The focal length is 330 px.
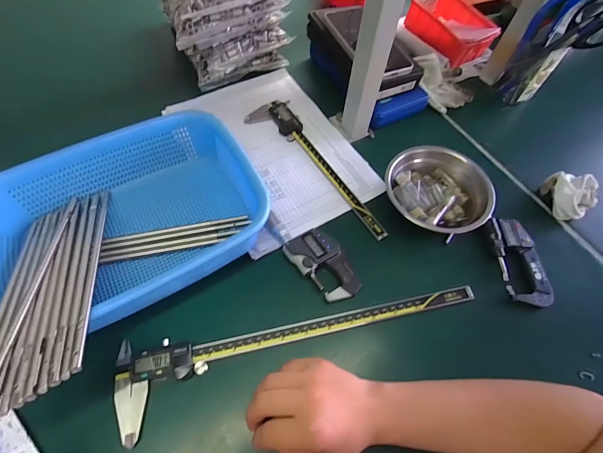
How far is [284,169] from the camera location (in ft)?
1.54

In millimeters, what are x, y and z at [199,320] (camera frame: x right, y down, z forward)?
(-115, 105, 371)

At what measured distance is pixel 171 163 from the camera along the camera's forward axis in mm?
458

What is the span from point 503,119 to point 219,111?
0.50 meters

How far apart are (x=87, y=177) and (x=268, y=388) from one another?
0.34 meters

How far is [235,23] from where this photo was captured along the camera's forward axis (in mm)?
490

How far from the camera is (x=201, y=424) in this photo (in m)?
0.31

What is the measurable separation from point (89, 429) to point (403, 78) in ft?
1.82

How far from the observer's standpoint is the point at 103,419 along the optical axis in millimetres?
309

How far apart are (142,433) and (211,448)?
0.215ft

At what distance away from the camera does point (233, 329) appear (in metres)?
0.37

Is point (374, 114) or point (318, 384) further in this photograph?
point (374, 114)

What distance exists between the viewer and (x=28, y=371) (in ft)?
0.81

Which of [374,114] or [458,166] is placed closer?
[458,166]

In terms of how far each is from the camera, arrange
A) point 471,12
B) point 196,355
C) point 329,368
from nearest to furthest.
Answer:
point 329,368, point 196,355, point 471,12

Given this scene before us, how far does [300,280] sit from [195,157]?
23.0cm

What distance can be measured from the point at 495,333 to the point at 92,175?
54.6 centimetres

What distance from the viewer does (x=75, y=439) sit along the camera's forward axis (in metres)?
0.30

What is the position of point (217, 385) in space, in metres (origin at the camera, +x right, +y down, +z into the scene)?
(-0.084, 0.158, 0.330)

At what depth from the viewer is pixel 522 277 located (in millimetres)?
394

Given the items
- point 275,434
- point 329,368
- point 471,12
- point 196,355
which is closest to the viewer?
point 275,434

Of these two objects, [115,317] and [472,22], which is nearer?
[115,317]

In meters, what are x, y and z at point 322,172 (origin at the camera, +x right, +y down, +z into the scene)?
(0.029, -0.077, 0.466)
